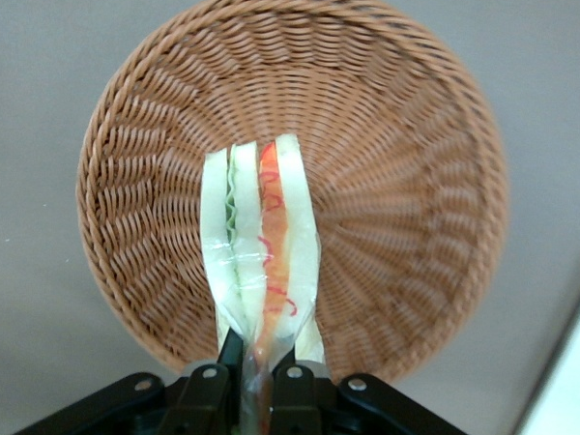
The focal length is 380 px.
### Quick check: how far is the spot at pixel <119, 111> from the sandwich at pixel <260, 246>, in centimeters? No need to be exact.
Best guess: 16 cm.

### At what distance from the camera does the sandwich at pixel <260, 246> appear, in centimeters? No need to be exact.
The depth is 16 cm.

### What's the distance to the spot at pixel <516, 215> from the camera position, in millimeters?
Maybe 308 mm.

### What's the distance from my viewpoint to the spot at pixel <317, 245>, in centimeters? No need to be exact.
Close to 16 cm.

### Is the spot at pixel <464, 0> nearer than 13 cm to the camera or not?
no

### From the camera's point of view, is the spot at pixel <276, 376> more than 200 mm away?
no

